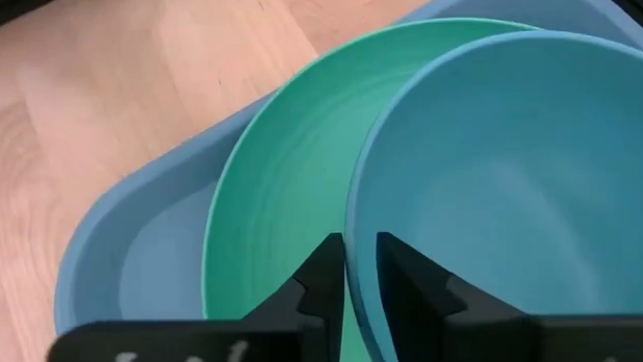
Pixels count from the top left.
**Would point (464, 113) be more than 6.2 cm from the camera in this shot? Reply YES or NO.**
YES

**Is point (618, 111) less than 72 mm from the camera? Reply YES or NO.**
NO

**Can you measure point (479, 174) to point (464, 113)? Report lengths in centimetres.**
That's roughly 3.2 cm.

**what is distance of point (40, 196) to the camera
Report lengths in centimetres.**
The depth is 21.2 cm.

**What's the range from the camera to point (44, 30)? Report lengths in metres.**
The camera is 0.237 m from point (44, 30).

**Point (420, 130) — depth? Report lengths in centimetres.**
14.5 cm or so.

